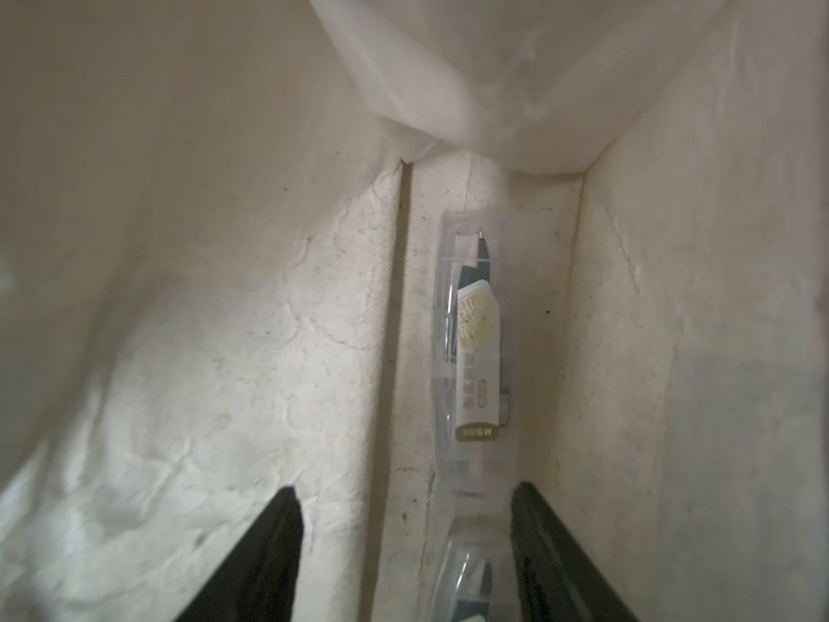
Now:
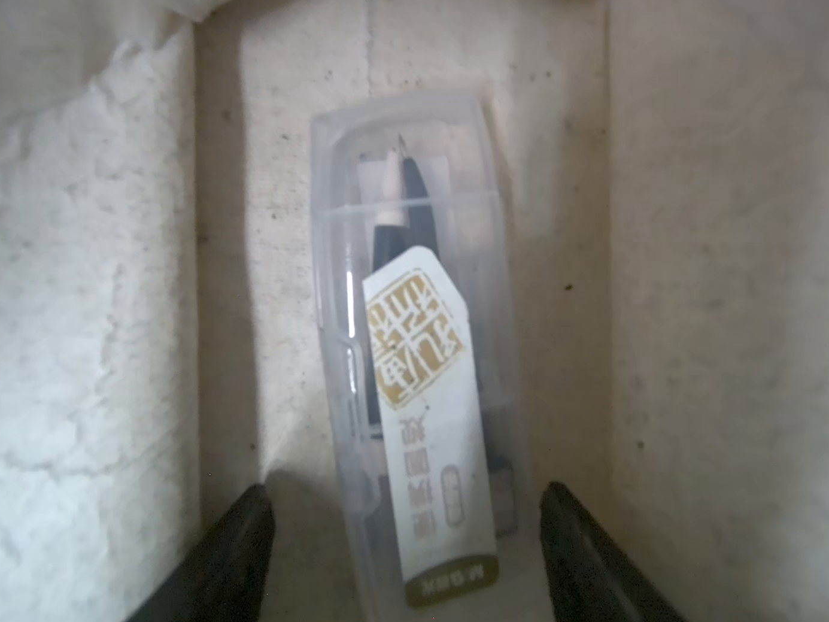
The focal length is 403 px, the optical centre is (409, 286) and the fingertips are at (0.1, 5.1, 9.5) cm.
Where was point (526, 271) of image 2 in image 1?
[528, 301]
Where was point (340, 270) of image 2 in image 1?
[446, 283]
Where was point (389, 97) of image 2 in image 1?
[474, 207]
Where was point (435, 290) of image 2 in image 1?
[487, 300]
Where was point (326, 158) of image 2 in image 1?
[442, 231]
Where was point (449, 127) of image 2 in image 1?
[500, 226]
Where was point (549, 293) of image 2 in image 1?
[538, 313]
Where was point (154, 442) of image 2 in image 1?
[378, 342]
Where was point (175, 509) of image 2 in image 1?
[380, 373]
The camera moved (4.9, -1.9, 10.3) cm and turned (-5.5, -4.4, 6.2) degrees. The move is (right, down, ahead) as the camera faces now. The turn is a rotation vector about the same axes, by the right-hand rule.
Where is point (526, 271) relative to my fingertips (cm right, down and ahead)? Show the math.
Same point in image 1: (528, 301)
Lens distortion: small
Without the rotation = (528, 301) rotated by (5.5, 4.4, -6.2) degrees = (562, 247)
Shift in x = 562 − 526 = 36 px
Pixels from centre = 562 − 409 = 153 px
Depth = (focal length × move right − pixels from centre × move ahead) / shift = (403 × 4.9 − 153 × 10.3) / 36 = (1974.7 − 1575.9) / 36 = 398.8 / 36 = 11.1 cm
Right of the camera = (x − centre x) × depth / focal length = (526 − 409) × 11.1 / 403 = 3.2 cm
Down from the camera = (y − centre y) × depth / focal length = (271 − 286) × 11.1 / 403 = -0.4 cm
Offset = (right, down, depth) − fingertips = (3.2, -0.4, 11.1) − (0.1, 5.1, 9.5) = (3.1, -5.5, 1.6) cm
Between the fingers? no
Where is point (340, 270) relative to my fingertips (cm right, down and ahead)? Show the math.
Same point in image 1: (446, 283)
Lens distortion: small
Without the rotation = (446, 283) rotated by (5.5, 4.4, -6.2) degrees = (475, 238)
Shift in x = 475 − 340 = 135 px
Pixels from centre = 475 − 409 = 66 px
Depth = (focal length × move right − pixels from centre × move ahead) / shift = (403 × 4.9 − 66 × 10.3) / 135 = (1974.7 − 679.8) / 135 = 1294.9 / 135 = 9.6 cm
Right of the camera = (x − centre x) × depth / focal length = (340 − 409) × 9.6 / 403 = -1.6 cm
Down from the camera = (y − centre y) × depth / focal length = (270 − 286) × 9.6 / 403 = -0.4 cm
Offset = (right, down, depth) − fingertips = (-1.6, -0.4, 9.6) − (0.1, 5.1, 9.5) = (-1.7, -5.5, 0.1) cm
Between the fingers? no
